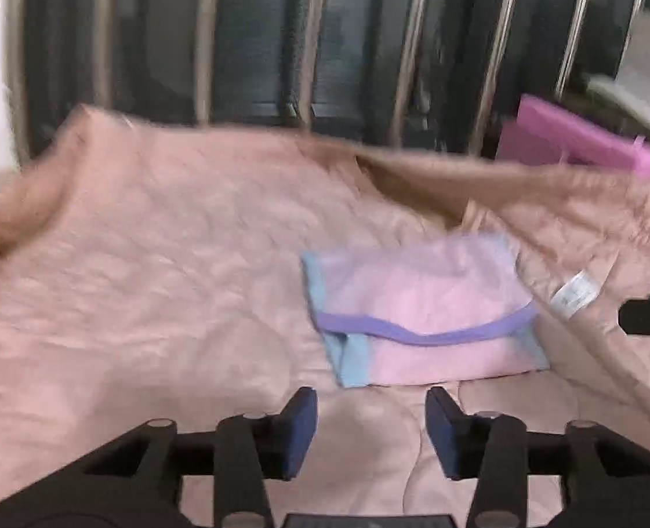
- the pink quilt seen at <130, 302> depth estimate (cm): 30.3
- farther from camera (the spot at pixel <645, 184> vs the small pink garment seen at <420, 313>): spot at pixel <645, 184>
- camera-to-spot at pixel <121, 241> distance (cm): 37.3
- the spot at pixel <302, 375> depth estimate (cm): 25.9
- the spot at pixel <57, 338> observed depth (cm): 25.9
